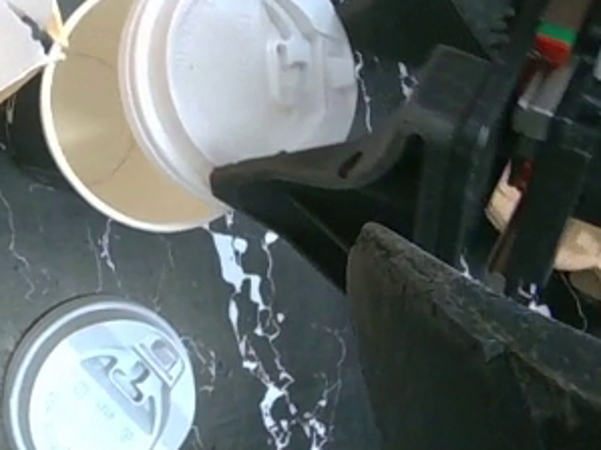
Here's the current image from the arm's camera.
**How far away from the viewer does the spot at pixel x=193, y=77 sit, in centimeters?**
27.4 centimeters

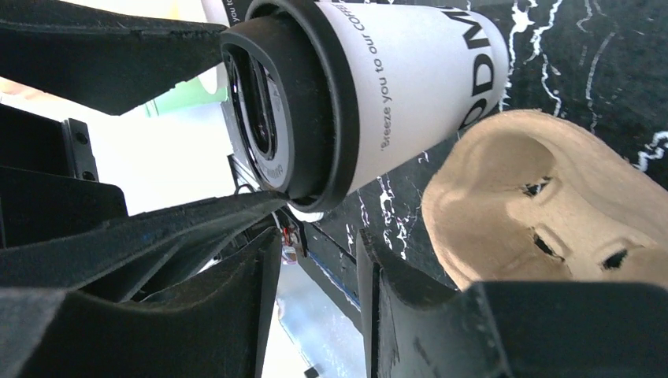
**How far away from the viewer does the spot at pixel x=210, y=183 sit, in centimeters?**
85.9 centimeters

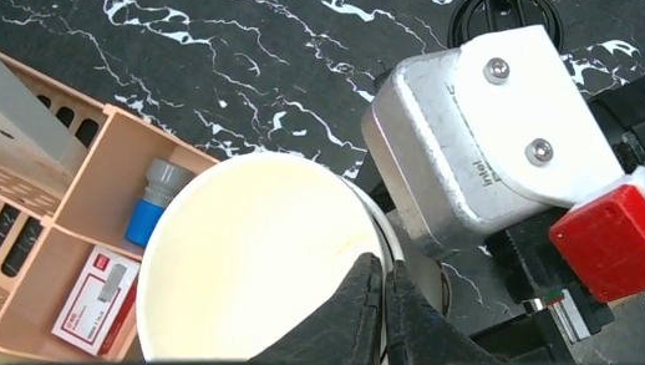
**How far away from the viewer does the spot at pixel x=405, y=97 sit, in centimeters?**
11.2 centimeters

